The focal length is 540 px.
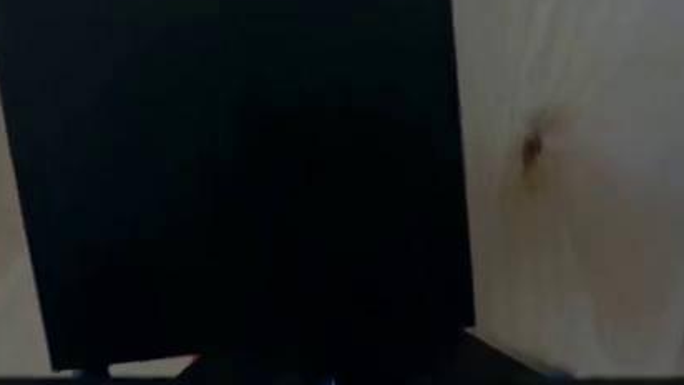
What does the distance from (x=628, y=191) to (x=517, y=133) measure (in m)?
0.024

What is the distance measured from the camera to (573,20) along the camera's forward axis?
0.107m

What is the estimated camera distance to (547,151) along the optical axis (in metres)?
0.110

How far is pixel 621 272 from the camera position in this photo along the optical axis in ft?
0.373

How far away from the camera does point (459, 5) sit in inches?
4.13

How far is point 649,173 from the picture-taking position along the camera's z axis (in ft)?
0.366

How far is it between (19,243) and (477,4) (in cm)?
10.4

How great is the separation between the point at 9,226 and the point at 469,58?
0.323ft

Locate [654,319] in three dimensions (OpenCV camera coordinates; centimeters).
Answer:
(6.1, 2.5, 11.5)

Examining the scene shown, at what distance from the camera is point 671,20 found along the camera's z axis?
0.109 meters

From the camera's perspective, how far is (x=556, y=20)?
107 mm

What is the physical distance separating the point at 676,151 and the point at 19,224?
13.2 centimetres

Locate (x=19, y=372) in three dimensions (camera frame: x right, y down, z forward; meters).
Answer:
(-0.068, 0.038, 0.107)

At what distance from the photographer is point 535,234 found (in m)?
0.112

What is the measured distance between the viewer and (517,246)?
0.112 metres

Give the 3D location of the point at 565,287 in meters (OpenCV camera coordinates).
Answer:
(0.044, 0.019, 0.113)

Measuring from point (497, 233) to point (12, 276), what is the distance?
0.100 metres
